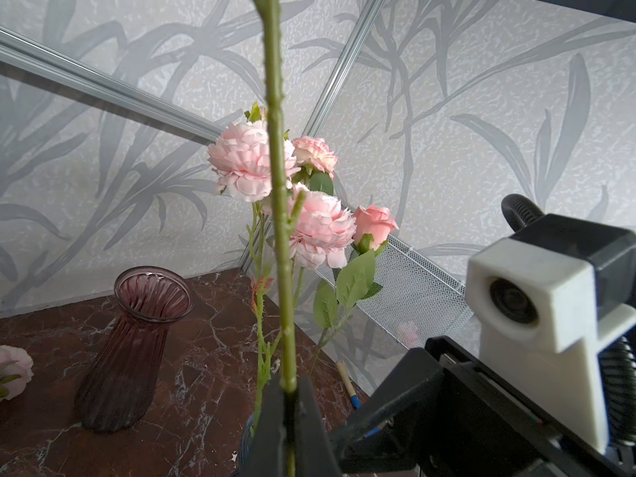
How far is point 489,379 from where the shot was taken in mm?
148

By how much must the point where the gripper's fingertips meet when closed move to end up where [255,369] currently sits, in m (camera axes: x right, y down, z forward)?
(-0.135, 0.229, 0.508)

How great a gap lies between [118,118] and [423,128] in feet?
2.255

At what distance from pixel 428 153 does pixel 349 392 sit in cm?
61.7

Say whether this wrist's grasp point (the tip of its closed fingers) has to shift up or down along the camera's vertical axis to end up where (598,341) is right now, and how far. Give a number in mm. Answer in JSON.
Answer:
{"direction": "up", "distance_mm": 17}

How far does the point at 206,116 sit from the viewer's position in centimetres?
53.9

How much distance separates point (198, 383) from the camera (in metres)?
0.494

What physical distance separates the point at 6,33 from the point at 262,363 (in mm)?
418

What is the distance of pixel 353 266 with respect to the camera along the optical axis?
0.316 m

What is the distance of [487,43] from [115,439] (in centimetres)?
102.6

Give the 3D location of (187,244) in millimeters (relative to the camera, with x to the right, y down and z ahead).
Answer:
(-357, 16, 694)

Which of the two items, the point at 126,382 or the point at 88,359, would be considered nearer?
the point at 126,382

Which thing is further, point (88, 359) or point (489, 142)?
point (489, 142)

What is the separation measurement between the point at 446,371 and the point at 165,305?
35.4 cm

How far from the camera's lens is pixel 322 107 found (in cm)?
81.7

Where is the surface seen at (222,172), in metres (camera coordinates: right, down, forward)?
(-0.077, -0.049, 0.207)

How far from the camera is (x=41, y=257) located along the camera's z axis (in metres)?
0.418

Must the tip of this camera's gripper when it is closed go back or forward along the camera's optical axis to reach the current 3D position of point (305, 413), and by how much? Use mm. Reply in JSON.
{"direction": "back", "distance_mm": 20}

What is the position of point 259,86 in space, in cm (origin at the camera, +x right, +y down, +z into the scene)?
(-13.9, -33.2, 61.0)

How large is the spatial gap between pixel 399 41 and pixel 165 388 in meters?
0.940

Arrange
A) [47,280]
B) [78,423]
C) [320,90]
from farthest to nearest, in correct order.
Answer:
[320,90] → [47,280] → [78,423]

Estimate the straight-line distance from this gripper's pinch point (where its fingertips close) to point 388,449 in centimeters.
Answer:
9.7

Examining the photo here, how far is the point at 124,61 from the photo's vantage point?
376 mm

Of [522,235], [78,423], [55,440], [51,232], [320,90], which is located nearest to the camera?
[522,235]

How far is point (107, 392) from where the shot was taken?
13.04 inches

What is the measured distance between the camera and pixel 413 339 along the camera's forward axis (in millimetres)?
703
